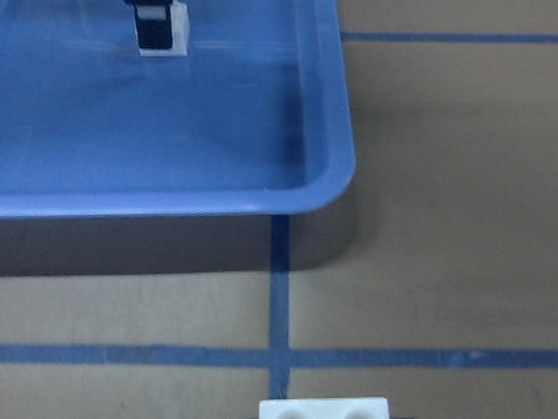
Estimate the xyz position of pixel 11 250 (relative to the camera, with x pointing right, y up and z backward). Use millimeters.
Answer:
(-145, -22, -329)

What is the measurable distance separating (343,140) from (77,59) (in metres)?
0.207

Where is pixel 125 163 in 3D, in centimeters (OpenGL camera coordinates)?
(-9.2, 2.8, -36.7)

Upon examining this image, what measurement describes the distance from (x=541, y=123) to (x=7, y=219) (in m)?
0.319

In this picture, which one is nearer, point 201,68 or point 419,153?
point 419,153

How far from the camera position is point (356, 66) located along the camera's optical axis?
0.423 m

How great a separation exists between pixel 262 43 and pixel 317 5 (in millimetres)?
48

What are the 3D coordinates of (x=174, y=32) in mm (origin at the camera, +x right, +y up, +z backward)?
(-70, 119, -415)

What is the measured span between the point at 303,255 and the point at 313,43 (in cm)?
15.4

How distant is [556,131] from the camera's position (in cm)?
38.4

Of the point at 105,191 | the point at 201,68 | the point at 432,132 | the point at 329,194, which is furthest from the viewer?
the point at 201,68

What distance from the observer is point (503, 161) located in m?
0.369

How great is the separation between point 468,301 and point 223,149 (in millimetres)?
168

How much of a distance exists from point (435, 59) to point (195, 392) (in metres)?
0.281

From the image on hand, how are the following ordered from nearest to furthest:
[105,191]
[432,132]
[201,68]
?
[105,191] < [432,132] < [201,68]

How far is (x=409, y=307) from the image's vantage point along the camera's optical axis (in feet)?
1.012

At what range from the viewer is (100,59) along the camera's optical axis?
42.7 cm

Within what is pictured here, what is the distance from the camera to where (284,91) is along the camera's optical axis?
1.335 feet

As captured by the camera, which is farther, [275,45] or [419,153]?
[275,45]

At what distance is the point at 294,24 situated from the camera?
1.475 ft

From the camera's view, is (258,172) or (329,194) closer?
(329,194)

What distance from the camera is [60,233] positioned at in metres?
0.335

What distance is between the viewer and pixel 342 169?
1.064 feet
